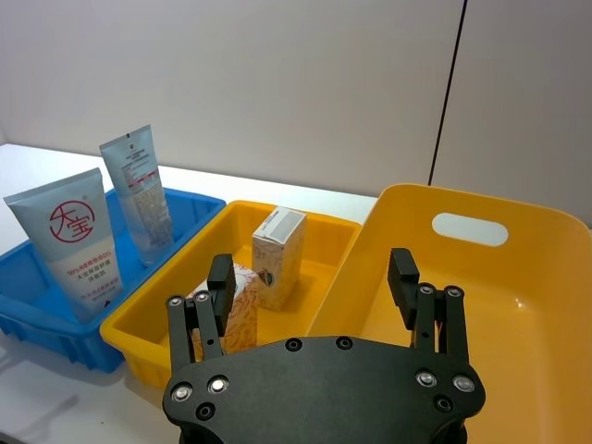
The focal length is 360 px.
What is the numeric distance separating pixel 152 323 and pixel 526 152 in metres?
0.530

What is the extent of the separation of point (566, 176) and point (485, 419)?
375 millimetres

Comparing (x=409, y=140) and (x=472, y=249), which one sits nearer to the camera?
(x=472, y=249)

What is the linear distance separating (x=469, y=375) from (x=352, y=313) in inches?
10.07

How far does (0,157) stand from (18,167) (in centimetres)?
8.9

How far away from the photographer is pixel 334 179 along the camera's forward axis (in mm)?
640

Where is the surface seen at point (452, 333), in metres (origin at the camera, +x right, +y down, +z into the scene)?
(0.060, 0.044, 0.141)

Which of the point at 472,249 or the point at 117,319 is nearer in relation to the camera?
the point at 117,319

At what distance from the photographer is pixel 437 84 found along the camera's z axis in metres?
0.503

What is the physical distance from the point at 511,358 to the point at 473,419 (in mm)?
86

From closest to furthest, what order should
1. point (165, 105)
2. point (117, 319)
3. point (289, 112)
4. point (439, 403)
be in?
1. point (439, 403)
2. point (117, 319)
3. point (289, 112)
4. point (165, 105)

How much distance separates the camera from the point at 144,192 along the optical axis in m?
0.411

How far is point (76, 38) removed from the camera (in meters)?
0.643

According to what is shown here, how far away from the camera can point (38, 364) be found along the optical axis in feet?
1.181

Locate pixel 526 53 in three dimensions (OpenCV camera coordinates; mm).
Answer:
(285, -209, 448)

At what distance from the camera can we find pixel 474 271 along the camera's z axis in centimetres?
43.8

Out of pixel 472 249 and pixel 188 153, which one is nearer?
pixel 472 249

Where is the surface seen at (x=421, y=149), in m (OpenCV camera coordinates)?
(0.191, -0.111, 0.560)

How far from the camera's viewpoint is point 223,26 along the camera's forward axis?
0.552 m

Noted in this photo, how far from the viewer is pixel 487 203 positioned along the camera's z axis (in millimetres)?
390

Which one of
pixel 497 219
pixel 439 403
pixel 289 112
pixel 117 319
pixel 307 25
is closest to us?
pixel 439 403

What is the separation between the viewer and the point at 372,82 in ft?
1.739
